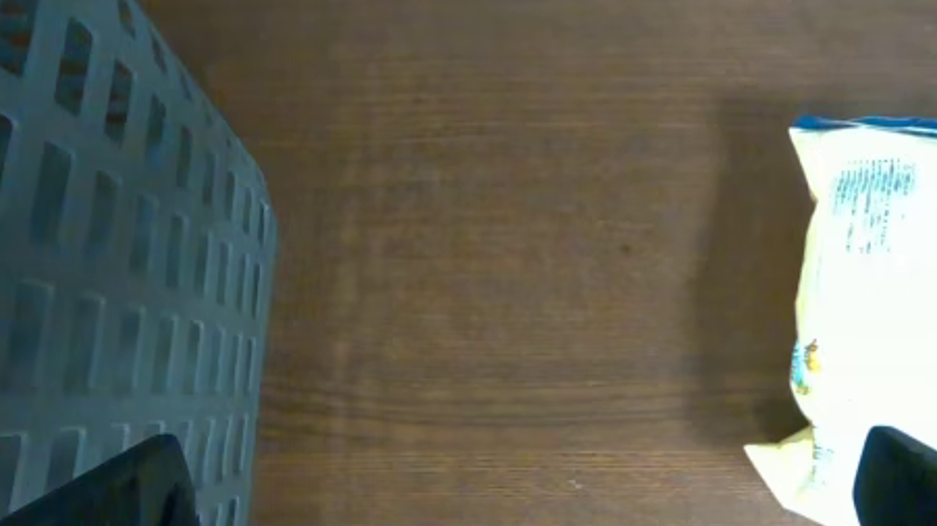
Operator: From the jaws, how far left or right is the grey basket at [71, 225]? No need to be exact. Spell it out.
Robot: Left one hundred eighteen millimetres.
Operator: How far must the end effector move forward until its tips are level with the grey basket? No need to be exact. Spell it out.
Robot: Eighty-six millimetres.
